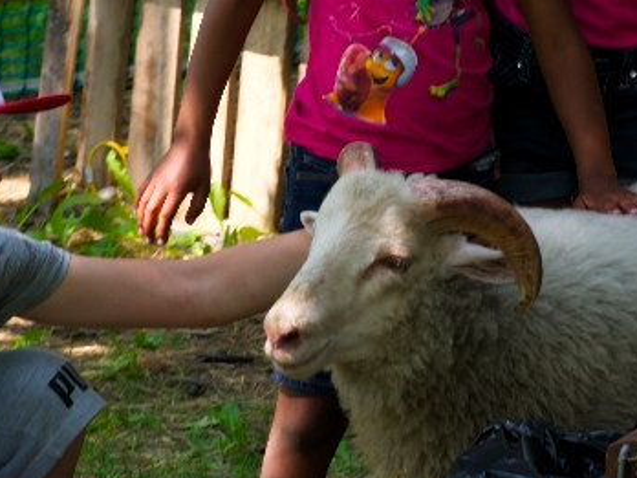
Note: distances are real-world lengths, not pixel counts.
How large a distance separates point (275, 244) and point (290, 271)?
0.21ft

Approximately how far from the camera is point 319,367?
3.08 metres

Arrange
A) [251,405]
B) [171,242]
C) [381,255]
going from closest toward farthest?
1. [381,255]
2. [251,405]
3. [171,242]

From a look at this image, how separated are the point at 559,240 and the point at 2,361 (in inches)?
47.1

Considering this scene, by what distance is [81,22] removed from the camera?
241 inches

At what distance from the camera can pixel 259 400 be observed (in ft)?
16.1

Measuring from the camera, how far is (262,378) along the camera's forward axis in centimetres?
509

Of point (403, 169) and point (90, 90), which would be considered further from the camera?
point (90, 90)

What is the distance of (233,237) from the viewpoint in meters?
5.67

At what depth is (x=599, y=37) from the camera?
135 inches

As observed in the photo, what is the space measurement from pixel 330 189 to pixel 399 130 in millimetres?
184

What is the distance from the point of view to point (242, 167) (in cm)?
586

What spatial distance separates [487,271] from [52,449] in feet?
2.97

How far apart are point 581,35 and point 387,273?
0.67m

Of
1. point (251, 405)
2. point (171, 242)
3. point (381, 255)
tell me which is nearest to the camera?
point (381, 255)

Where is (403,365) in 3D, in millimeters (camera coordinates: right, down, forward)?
(164, 244, 3213)

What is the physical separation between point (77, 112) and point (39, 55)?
0.49m

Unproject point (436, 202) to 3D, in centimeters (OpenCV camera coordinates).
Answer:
(22, -7, 310)

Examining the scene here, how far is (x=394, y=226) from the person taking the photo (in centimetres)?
312

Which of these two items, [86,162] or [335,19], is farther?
[86,162]

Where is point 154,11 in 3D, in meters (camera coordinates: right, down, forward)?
(-0.60, -0.83, 5.98)

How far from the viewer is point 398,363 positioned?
321cm

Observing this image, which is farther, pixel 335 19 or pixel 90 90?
pixel 90 90
